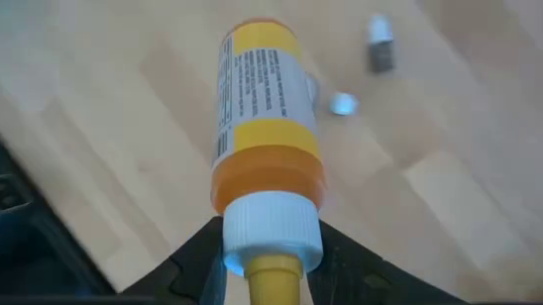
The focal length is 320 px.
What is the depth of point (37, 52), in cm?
34.7
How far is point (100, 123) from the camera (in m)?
0.347
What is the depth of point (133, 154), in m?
0.345
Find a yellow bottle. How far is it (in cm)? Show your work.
Location: (268, 171)
Edge pixels: (212, 185), (324, 190)
Size in the image = sqrt((324 - 212)^2 + (190 - 185)^2) = 112 px
True size ≈ 3.3 cm
Distance from the camera = focal length * true size / size in the image = 320 * 3.3 / 112 = 9.4 cm
